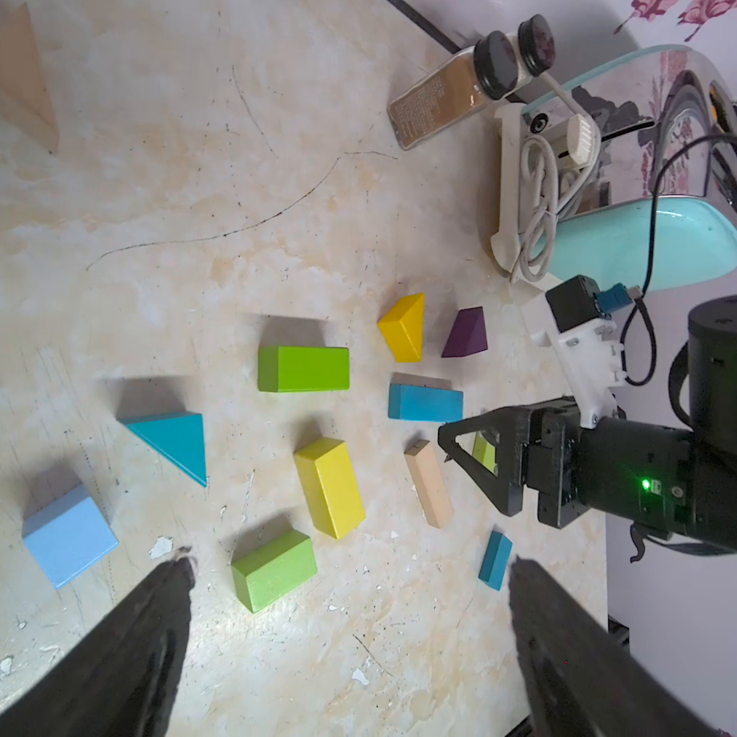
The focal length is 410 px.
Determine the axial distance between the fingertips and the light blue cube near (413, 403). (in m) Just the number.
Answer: 0.248
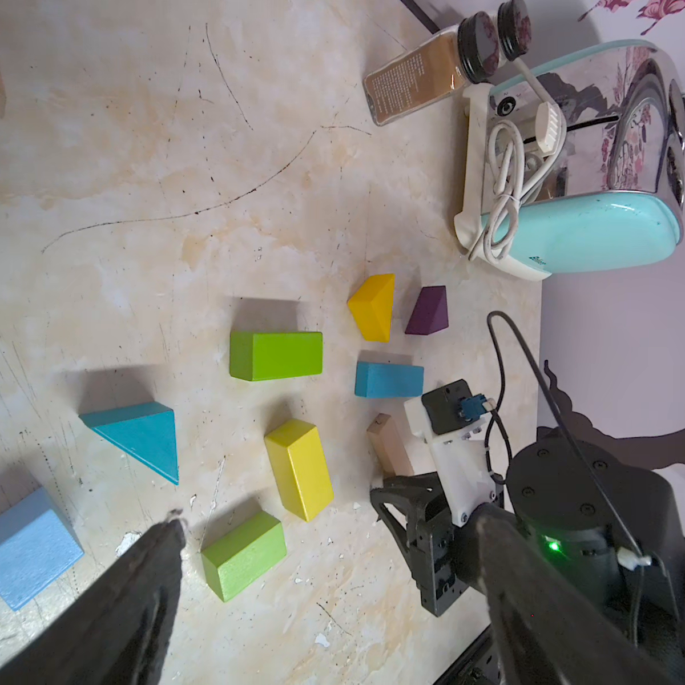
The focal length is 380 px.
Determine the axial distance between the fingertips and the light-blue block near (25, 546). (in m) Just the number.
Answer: 0.046
